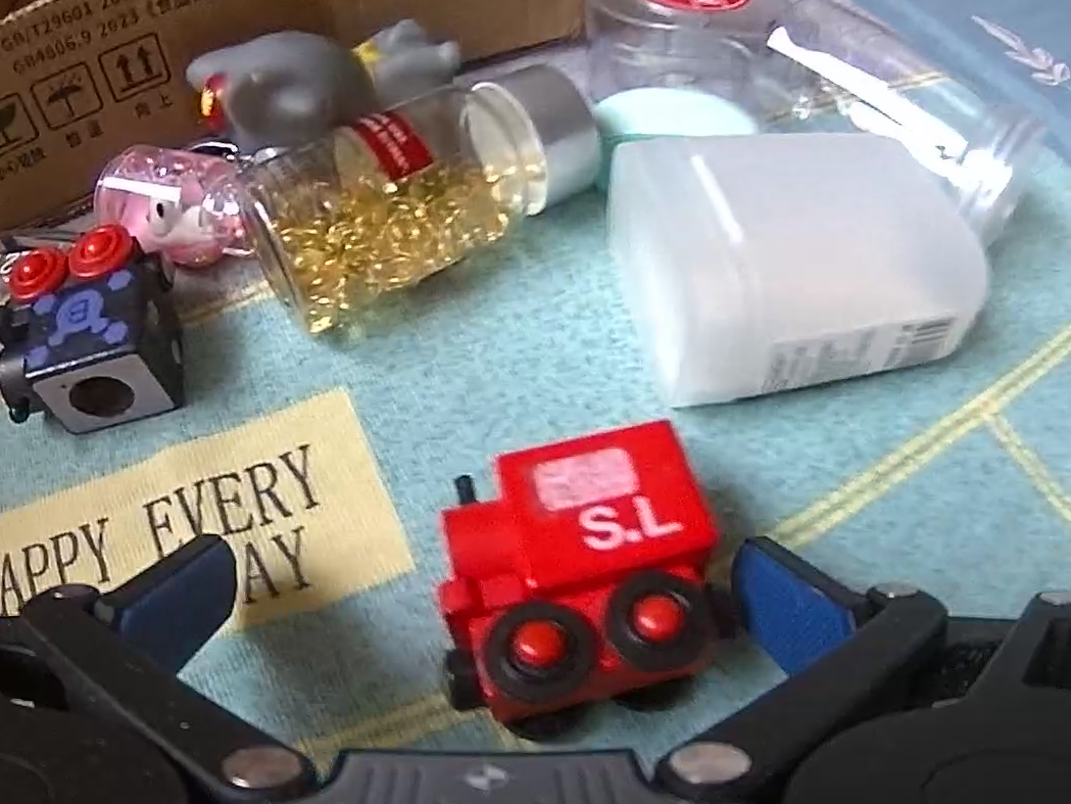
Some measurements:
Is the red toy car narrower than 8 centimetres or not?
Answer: yep
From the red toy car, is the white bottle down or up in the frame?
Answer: up
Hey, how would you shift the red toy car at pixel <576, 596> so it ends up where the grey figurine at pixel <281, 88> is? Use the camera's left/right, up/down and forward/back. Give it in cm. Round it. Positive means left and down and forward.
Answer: +7, -11, +6
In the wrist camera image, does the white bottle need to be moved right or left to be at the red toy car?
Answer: left
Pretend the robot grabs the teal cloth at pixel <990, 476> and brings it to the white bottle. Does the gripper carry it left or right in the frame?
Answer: left
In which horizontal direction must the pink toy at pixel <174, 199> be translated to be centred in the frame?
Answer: right
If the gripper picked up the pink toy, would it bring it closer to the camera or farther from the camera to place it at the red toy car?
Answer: closer
